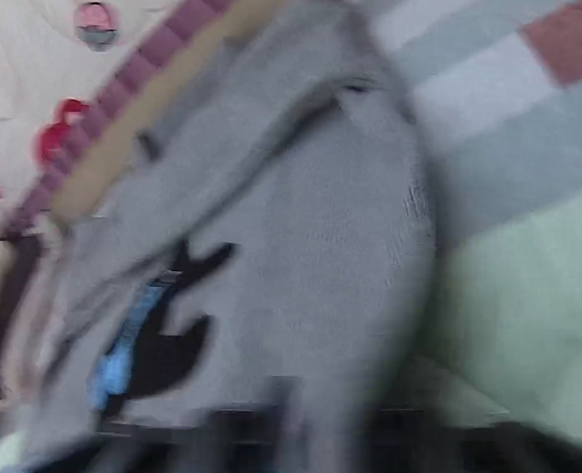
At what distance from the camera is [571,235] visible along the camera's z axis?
150 millimetres

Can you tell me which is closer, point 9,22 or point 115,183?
point 9,22

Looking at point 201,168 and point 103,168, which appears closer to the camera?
point 201,168

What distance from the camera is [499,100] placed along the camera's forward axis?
218 mm

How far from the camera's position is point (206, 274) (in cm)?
32.2

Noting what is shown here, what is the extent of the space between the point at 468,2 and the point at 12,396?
803mm

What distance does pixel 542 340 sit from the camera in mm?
138

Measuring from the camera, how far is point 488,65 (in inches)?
9.38

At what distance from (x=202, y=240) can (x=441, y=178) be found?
0.207 m

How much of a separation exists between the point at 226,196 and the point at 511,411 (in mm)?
284

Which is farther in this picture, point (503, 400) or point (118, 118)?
point (118, 118)

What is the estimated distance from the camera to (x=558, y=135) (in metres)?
0.178

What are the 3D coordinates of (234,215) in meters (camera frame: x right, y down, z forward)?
(-0.042, -0.016, 0.348)

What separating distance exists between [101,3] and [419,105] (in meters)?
0.480

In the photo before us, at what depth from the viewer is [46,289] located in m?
0.775

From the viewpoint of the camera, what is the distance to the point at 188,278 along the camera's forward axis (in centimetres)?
34.1

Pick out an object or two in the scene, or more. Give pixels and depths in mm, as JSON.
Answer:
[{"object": "bear-print quilt", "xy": [8, 2], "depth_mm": 522}]

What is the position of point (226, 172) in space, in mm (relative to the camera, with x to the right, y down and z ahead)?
(-52, -52, 376)
